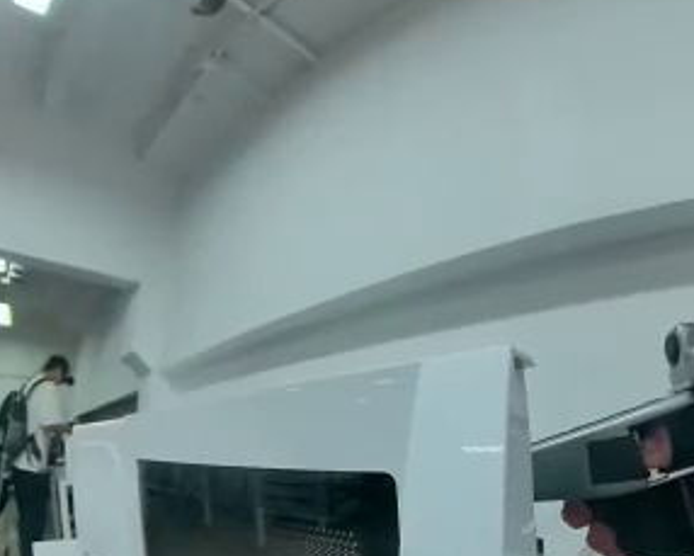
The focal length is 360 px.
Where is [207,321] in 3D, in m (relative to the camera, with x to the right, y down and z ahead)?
(-0.768, 0.213, 2.079)

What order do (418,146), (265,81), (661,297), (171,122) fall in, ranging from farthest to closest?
(171,122), (265,81), (418,146), (661,297)

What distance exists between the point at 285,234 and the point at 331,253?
0.376m

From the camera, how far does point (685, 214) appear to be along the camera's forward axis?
0.672 meters

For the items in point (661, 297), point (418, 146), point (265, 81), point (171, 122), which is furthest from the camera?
point (171, 122)

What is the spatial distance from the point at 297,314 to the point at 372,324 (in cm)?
31.5

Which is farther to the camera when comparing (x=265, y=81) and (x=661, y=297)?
(x=265, y=81)

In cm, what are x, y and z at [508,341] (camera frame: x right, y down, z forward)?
(46.2, 16.9, 98.6)

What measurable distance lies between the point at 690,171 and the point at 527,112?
511mm

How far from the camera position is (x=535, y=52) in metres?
1.100

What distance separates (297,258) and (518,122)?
97.0cm

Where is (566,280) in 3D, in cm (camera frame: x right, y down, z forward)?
(60.2, -2.1, 92.0)

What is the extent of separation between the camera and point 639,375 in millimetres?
689

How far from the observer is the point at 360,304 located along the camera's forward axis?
1405 millimetres

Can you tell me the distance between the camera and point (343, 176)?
1.555 meters

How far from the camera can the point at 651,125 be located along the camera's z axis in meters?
0.745

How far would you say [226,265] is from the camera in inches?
82.21

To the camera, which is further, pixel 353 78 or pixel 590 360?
pixel 353 78

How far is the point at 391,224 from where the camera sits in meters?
1.255

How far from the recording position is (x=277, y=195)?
6.251 ft

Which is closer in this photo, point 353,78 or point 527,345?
point 527,345

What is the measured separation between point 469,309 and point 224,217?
169.1 cm

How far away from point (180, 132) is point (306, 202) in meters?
1.653
